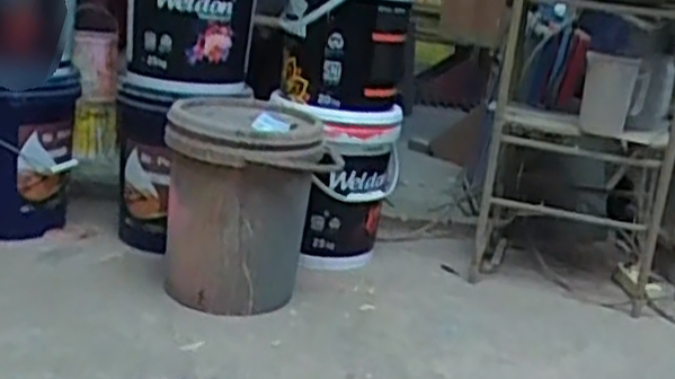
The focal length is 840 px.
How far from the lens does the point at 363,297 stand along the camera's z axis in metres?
1.730

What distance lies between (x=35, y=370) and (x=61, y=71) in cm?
66.6

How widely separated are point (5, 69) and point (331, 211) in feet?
2.374

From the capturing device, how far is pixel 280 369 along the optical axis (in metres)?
1.441

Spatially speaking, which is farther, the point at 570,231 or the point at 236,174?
the point at 570,231

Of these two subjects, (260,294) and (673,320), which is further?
(673,320)

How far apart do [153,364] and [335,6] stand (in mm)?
779

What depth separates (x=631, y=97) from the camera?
2.000 m

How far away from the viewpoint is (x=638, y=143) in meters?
1.862

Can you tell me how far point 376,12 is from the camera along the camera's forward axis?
5.568 feet

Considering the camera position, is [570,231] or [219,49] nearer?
[219,49]

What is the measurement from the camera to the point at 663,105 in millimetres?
2130

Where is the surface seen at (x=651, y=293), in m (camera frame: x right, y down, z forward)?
(0.725, 0.240, 1.943)

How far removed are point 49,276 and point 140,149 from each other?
0.318 meters

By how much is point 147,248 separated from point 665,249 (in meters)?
1.231

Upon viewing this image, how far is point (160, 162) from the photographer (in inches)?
69.31

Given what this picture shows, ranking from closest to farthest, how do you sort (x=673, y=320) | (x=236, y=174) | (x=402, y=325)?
1. (x=236, y=174)
2. (x=402, y=325)
3. (x=673, y=320)

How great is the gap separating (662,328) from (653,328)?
0.026 meters

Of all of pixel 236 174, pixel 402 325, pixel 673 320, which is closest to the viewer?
pixel 236 174

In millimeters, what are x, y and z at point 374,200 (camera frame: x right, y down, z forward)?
(84, 24, 1893)

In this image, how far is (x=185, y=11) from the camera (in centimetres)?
164.0

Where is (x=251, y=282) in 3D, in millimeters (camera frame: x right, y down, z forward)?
(-163, 176, 1609)

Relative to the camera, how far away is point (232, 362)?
1425 mm
